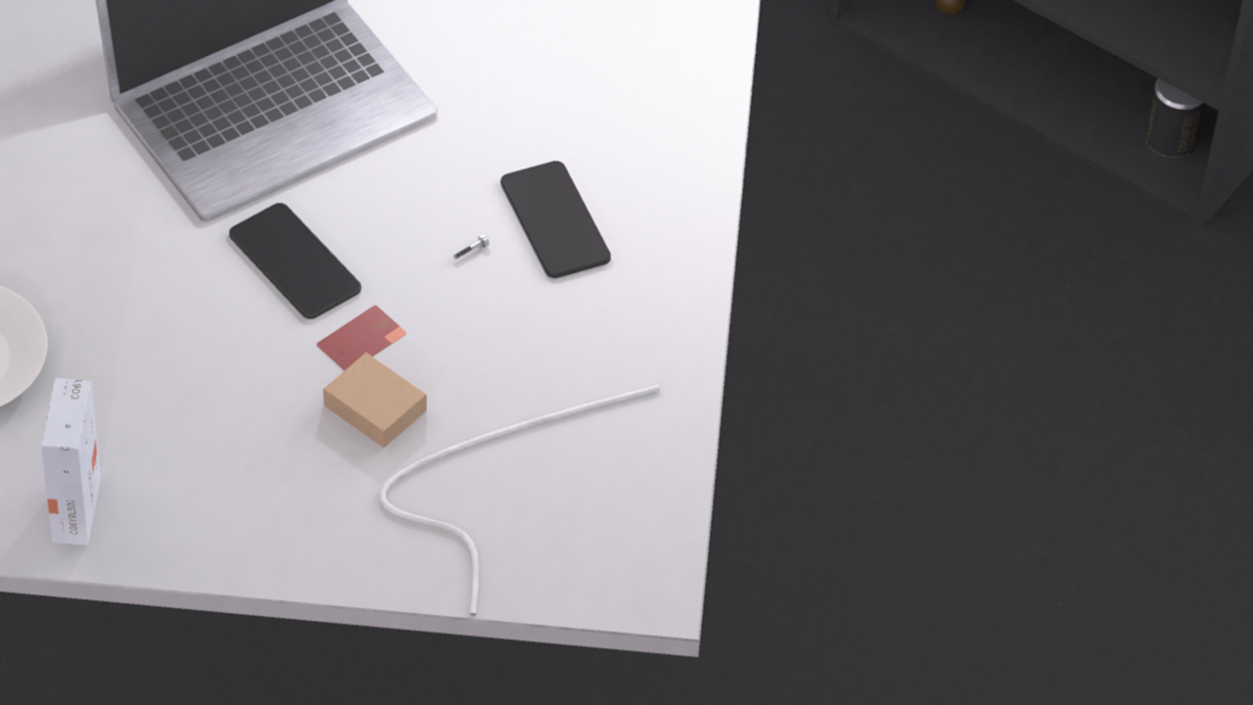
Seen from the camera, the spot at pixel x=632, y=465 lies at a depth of 4.5 meters.
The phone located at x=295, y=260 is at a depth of 4.7 meters.
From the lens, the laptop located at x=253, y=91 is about 4.8 meters away.
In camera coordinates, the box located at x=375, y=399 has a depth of 4.5 meters.
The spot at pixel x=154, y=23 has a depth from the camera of 4.7 meters.
